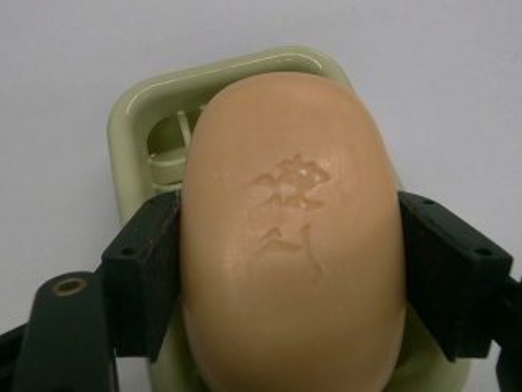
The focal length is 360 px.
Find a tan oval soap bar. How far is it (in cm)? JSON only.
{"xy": [291, 242], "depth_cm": 7.4}
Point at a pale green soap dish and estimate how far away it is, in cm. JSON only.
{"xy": [157, 110], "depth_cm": 12.5}
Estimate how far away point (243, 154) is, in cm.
8.1
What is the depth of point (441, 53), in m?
0.167
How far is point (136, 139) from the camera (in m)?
0.119
